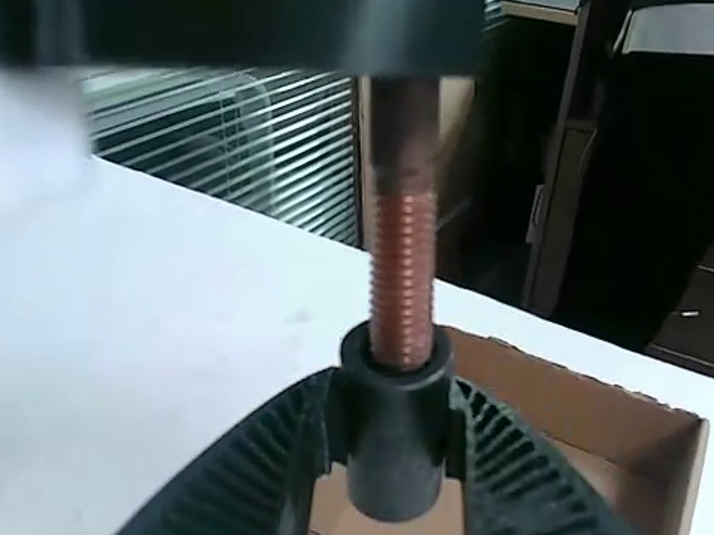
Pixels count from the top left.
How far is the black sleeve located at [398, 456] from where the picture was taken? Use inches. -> 4.9 in.
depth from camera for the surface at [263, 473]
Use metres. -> 0.101 m.
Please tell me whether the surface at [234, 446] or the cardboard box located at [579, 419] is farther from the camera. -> The cardboard box located at [579, 419].
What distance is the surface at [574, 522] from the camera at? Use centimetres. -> 8.7 cm.
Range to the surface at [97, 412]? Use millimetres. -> 386 mm.
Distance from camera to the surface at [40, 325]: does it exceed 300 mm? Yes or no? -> Yes.
